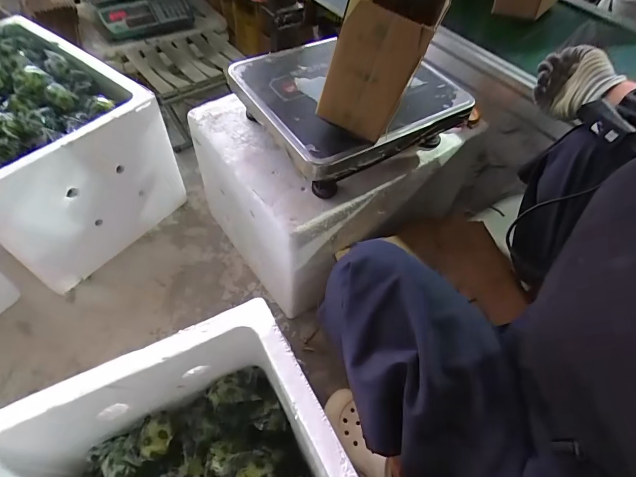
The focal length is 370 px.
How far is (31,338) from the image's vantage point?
0.73 meters

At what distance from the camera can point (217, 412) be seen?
54.6cm

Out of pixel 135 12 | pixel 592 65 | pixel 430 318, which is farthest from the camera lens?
pixel 135 12

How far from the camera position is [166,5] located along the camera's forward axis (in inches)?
55.42

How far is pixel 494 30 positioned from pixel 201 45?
2.973 ft

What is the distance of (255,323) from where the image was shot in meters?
0.47

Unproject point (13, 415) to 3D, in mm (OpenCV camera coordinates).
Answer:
(-323, 188, 393)

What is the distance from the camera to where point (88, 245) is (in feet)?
2.62

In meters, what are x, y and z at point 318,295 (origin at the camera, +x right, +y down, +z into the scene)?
(0.001, 0.128, 0.838)

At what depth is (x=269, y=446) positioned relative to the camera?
557mm

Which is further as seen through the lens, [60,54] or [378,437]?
[60,54]

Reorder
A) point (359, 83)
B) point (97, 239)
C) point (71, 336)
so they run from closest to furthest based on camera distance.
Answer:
point (359, 83), point (71, 336), point (97, 239)

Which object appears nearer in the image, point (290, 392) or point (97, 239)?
point (290, 392)

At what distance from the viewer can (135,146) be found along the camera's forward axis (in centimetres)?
76.8

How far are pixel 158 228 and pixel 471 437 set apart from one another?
85.4cm

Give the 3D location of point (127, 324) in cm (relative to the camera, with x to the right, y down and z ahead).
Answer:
(-39.8, 18.0, 77.3)

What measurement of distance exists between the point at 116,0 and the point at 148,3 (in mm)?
108

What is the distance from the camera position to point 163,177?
0.89m

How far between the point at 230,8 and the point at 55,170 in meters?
1.28

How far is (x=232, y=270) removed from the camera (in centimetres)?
89.5

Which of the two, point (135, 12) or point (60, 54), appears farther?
point (135, 12)

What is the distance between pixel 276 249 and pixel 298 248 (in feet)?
0.21

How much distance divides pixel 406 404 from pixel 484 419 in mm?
81
